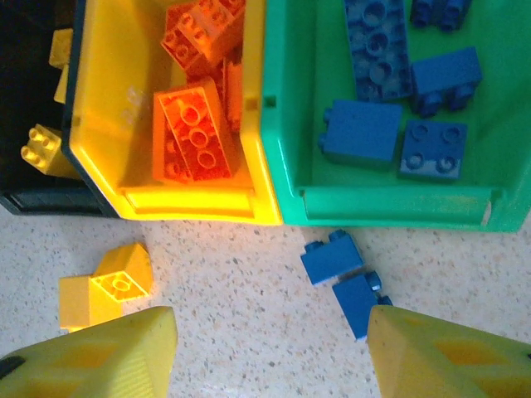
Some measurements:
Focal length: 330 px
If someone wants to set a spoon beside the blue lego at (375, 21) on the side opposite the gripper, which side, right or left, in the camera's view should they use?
Right.
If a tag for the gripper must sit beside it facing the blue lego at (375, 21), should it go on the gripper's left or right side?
Right.
